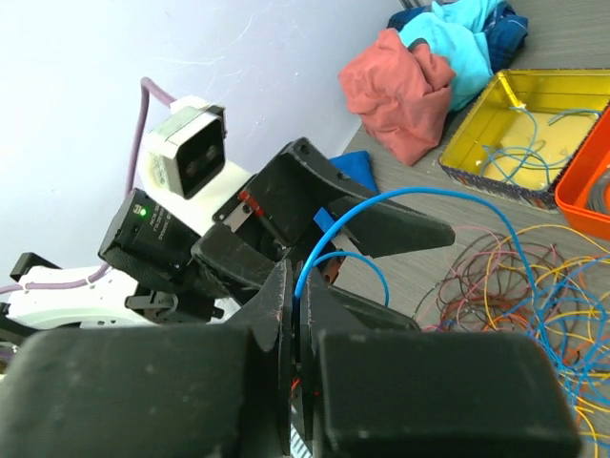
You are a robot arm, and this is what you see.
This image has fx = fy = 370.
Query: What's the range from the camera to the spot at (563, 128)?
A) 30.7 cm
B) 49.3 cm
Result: B
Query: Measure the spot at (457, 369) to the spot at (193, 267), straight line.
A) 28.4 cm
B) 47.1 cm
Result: A
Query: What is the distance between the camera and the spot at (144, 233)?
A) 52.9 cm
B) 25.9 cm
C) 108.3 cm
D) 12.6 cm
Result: B
